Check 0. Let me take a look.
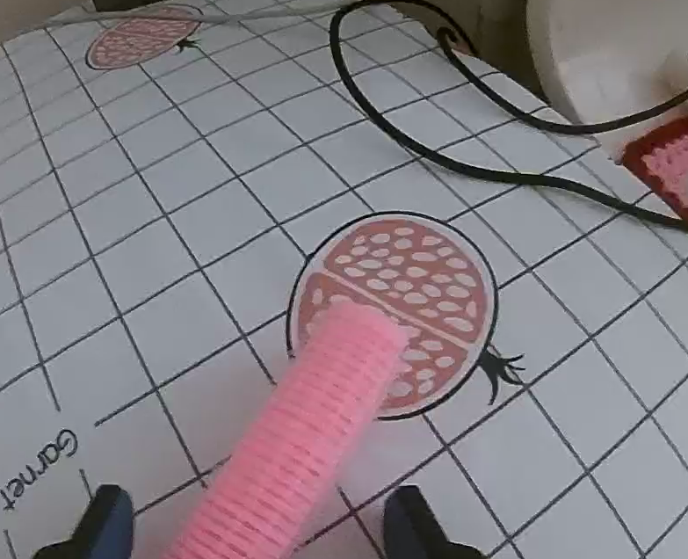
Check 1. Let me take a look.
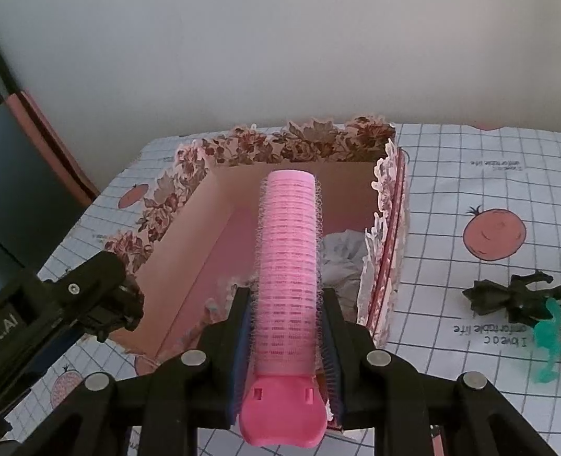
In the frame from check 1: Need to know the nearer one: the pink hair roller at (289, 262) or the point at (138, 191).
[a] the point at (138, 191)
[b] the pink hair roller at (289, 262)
b
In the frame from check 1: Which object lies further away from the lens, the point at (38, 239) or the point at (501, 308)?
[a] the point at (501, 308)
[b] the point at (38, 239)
b
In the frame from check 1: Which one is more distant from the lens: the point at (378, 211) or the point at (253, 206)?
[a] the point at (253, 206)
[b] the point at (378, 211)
a
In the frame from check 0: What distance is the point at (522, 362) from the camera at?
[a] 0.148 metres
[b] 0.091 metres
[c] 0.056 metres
a
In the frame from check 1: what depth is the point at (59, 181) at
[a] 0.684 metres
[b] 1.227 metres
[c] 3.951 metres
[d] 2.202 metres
b
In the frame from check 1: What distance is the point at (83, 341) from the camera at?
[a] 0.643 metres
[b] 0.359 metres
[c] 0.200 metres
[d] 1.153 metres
b
